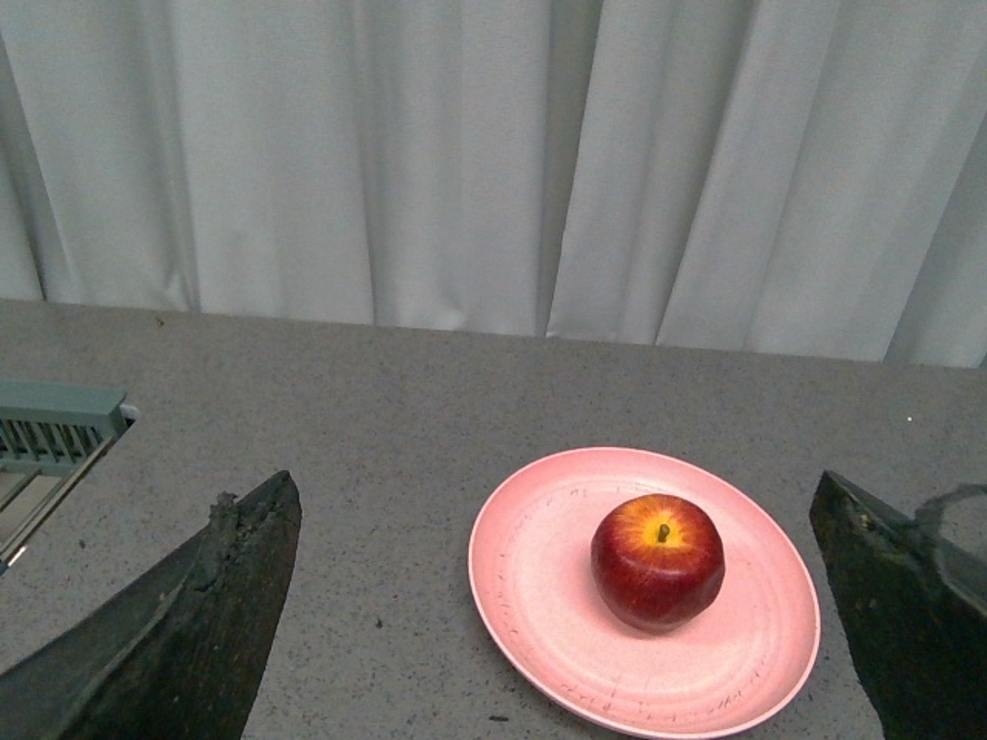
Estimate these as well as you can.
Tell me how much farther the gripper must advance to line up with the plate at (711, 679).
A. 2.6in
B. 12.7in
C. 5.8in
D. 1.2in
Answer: C
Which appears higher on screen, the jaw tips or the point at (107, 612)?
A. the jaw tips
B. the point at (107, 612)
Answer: A
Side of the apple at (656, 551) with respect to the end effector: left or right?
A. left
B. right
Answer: B
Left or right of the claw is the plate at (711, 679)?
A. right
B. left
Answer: A
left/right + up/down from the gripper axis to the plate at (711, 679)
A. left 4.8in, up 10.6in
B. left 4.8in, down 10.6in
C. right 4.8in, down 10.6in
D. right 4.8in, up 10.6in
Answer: C
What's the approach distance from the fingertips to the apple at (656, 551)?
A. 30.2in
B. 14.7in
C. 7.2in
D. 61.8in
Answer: C
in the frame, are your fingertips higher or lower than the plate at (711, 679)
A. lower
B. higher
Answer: B
